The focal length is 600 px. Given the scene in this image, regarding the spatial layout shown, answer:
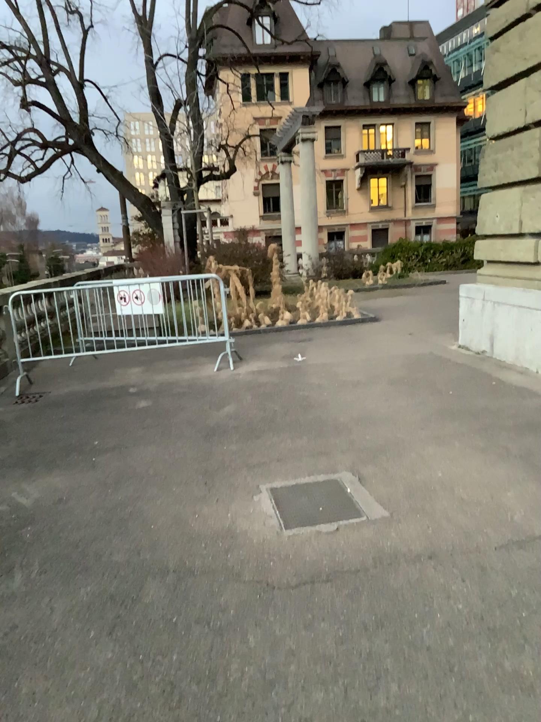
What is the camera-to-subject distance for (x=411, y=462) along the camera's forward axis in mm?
3738

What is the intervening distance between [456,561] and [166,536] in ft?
4.69

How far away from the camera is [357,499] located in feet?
10.8

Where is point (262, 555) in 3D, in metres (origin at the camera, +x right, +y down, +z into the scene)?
(-0.03, 0.94, 2.79)

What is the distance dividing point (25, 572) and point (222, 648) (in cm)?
121

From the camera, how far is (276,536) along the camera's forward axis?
2967mm

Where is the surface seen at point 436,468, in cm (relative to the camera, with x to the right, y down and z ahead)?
(101, 69, 360)

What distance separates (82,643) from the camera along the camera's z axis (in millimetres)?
2279

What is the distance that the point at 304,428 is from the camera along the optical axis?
461cm

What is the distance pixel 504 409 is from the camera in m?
4.62

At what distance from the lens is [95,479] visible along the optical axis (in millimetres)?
3945

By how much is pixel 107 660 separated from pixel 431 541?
4.87ft

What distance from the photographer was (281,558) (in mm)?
2752

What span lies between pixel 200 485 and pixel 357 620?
165 cm

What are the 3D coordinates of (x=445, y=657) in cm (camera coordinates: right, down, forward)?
(59, 103, 202)

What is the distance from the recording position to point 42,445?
15.7ft

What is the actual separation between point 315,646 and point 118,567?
111 centimetres
